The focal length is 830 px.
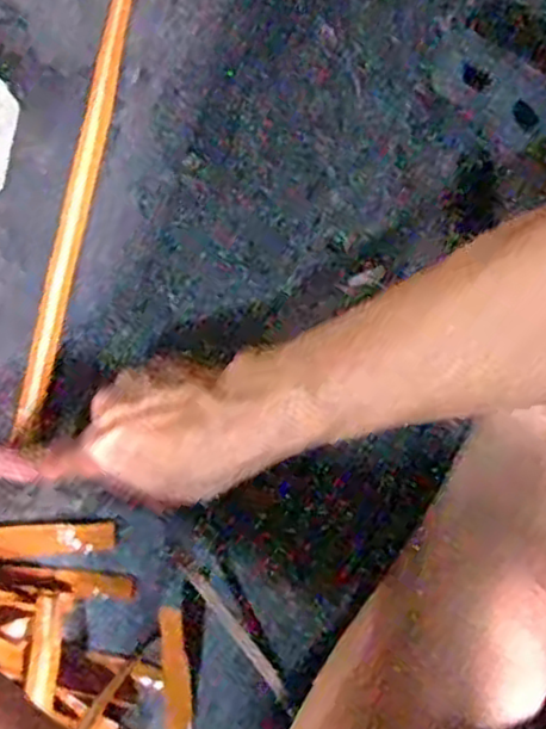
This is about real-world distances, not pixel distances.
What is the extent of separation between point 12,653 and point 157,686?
0.088 m

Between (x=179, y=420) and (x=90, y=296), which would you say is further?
(x=90, y=296)

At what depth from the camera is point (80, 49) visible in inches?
20.18

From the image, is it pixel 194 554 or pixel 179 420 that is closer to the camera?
pixel 179 420

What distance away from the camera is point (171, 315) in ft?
1.690

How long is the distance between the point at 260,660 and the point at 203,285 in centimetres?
22.5

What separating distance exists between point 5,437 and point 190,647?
0.542 ft

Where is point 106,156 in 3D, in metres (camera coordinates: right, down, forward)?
(-0.105, -0.131, 0.514)

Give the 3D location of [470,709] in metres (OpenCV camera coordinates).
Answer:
(0.091, 0.158, 0.404)

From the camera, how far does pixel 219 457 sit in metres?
0.425

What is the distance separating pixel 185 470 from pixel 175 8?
0.289 m

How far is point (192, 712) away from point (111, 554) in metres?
0.102

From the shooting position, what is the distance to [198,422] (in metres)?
0.424

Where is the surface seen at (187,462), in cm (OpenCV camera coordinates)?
(-4.4, 4.9, 43.0)

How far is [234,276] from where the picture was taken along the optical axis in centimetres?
52.1

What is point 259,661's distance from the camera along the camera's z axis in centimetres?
51.1

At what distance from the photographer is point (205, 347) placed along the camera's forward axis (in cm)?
51.5

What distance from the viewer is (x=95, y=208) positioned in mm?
515

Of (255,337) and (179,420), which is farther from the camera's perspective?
(255,337)

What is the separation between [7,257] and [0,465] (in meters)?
0.128

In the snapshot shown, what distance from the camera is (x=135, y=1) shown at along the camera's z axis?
50.3 cm
